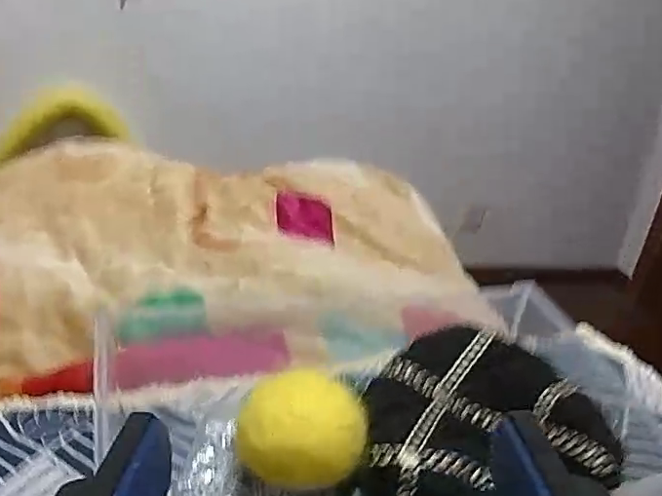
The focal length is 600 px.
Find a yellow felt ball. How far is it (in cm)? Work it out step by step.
Position in the image: (302, 421)
Edge pixels: (237, 429), (367, 429)
Span in the image = 367 - 237 = 130 px
True span ≈ 4.8 cm
Depth = focal length × true span / span in the image = 600 × 4.8 / 130 = 22.2 cm
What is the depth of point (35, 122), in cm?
135.0
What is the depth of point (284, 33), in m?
1.499
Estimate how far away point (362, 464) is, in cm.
22.6
